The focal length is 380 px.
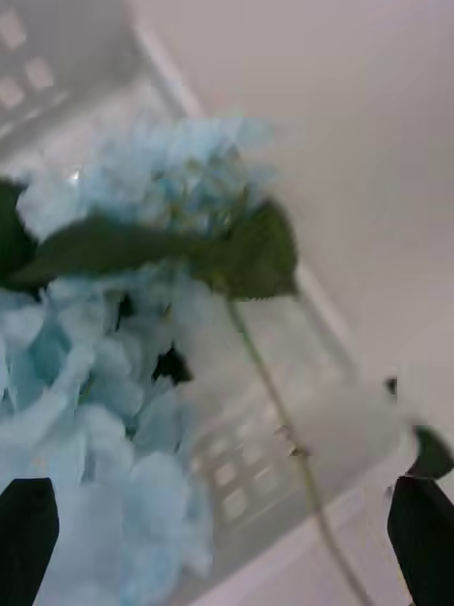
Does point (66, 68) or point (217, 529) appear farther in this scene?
point (217, 529)

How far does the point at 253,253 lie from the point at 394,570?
0.304m

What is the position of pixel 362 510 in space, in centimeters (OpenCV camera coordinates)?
(11.8, 18.1, 32.6)

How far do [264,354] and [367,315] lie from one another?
9.8 cm

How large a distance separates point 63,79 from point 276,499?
37.9cm

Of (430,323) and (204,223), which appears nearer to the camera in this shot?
(204,223)

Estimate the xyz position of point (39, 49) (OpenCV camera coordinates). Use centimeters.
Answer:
(-12.8, -17.4, 25.4)

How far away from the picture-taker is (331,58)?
33.0 centimetres

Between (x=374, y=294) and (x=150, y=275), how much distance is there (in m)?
0.193

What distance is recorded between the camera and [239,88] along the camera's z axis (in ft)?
1.055

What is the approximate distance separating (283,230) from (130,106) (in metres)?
0.161

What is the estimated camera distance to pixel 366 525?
1.070ft

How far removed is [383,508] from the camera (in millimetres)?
328

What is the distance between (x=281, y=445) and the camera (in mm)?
315

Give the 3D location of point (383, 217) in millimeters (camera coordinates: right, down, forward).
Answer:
(138, -75, 332)

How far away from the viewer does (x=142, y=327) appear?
0.296m

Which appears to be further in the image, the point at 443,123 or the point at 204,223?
the point at 443,123

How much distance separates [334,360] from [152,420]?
0.158 metres

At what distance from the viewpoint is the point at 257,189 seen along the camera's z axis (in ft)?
1.050

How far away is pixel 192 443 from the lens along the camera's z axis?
308 mm

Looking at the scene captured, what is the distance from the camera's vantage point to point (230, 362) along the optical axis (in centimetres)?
30.9
